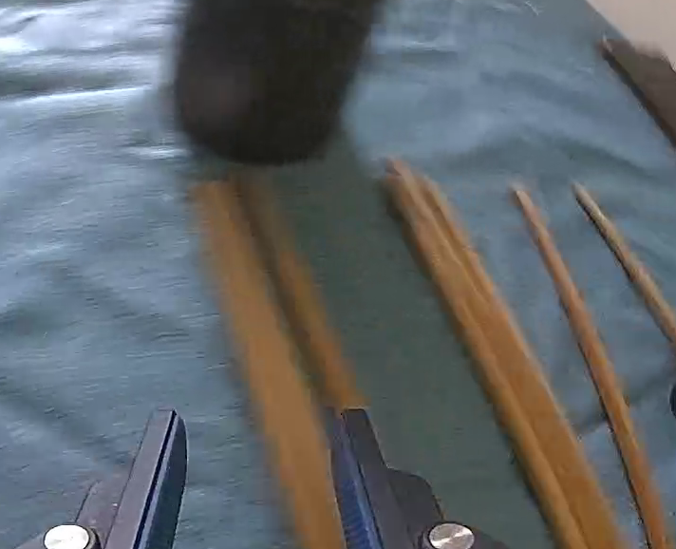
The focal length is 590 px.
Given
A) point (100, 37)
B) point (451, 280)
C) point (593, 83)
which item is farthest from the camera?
point (593, 83)

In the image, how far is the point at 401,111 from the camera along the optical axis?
265 millimetres

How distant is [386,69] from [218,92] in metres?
0.120

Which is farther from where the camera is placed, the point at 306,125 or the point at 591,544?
the point at 306,125

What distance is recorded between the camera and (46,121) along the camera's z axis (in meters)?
0.202

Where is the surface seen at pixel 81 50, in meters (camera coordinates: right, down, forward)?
(-0.114, -0.103, 0.233)

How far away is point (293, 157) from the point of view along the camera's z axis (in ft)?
0.730

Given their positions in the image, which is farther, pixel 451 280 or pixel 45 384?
pixel 451 280

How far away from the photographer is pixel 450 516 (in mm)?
156

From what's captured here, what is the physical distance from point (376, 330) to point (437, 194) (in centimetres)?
7.2

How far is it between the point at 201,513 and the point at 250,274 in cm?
7.7

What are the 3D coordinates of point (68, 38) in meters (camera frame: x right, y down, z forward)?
(-0.123, -0.112, 0.236)

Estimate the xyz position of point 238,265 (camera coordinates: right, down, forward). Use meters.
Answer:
(-0.032, -0.003, 0.185)

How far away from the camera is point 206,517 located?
13.7 cm

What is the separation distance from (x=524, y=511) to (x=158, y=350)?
121mm

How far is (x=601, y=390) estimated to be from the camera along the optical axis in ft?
0.647

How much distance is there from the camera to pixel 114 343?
0.158 m

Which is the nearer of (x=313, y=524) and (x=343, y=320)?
(x=313, y=524)

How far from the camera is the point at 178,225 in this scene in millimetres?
190

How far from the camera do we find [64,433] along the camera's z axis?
138mm

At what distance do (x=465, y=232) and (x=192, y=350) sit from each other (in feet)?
0.388

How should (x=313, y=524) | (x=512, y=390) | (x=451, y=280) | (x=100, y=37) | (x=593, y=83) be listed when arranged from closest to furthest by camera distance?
1. (x=313, y=524)
2. (x=512, y=390)
3. (x=451, y=280)
4. (x=100, y=37)
5. (x=593, y=83)

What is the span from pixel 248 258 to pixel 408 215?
6.5cm
